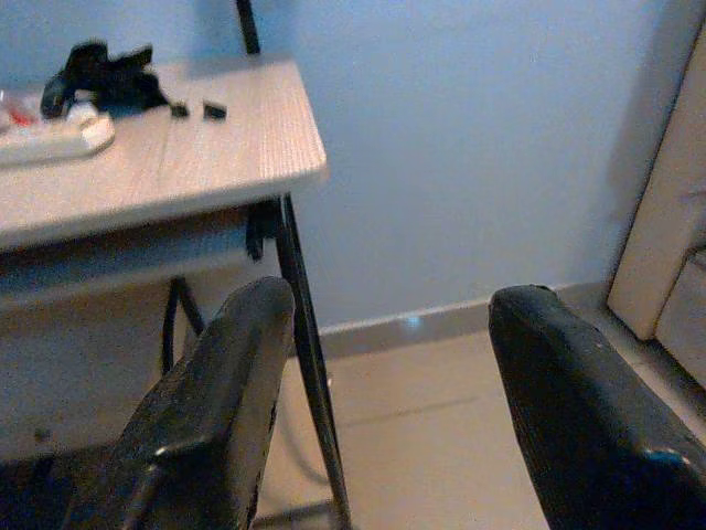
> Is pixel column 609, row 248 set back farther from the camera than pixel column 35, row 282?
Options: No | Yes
Yes
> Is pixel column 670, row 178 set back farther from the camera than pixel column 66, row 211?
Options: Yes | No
Yes
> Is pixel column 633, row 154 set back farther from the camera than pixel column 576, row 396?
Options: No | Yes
Yes
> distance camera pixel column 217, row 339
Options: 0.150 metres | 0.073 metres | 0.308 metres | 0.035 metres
0.073 metres
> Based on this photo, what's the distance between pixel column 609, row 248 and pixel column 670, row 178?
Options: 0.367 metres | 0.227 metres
0.227 metres
